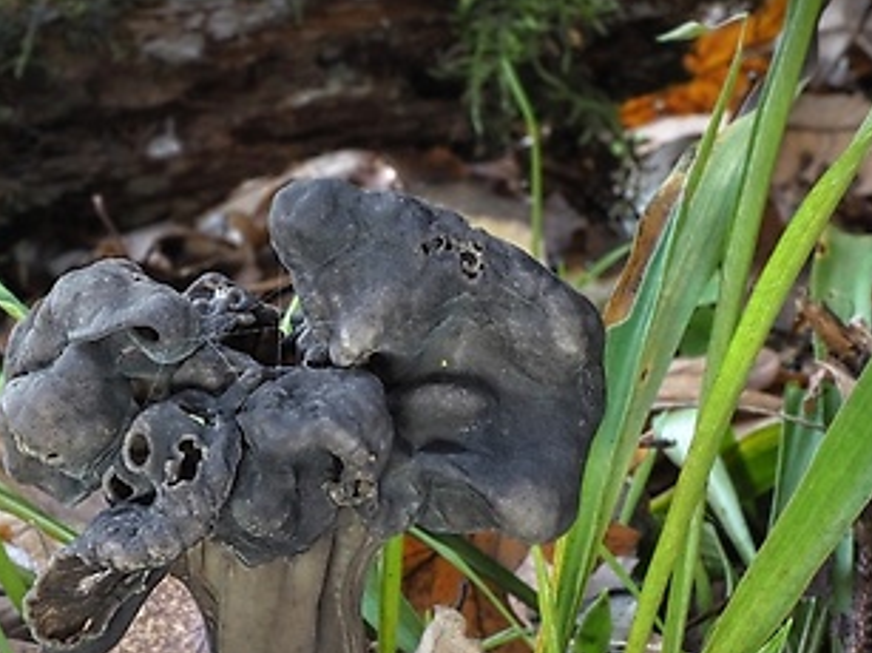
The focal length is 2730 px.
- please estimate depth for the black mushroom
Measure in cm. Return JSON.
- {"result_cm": 26.4}
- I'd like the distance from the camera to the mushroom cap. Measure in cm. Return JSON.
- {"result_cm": 26.6}
